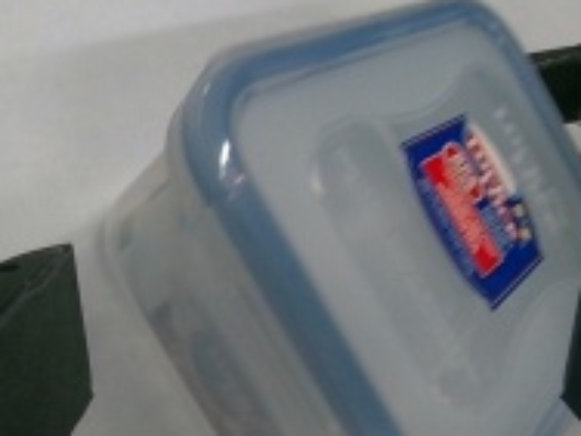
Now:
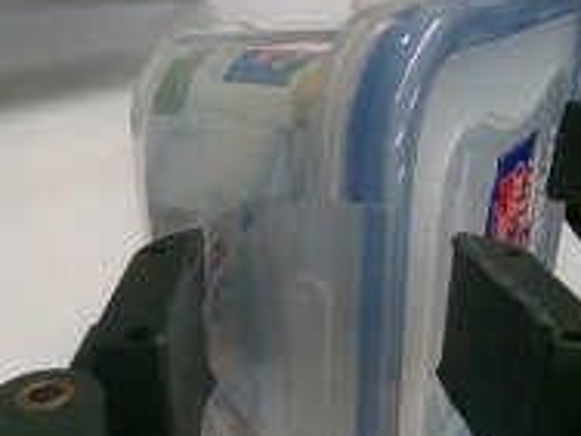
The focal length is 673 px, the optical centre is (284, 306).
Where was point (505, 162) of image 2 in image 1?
moved
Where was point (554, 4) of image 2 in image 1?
moved
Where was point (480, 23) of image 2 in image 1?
moved
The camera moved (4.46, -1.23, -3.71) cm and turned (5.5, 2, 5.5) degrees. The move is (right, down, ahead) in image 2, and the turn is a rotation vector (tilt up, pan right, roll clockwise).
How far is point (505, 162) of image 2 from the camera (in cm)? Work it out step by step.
Match in image 1: it moved, so can't triangulate
Estimated depth ≈ 14.1 cm
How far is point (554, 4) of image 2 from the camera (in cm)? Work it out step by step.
Match in image 1: it moved, so can't triangulate
Estimated depth ≈ 14.5 cm
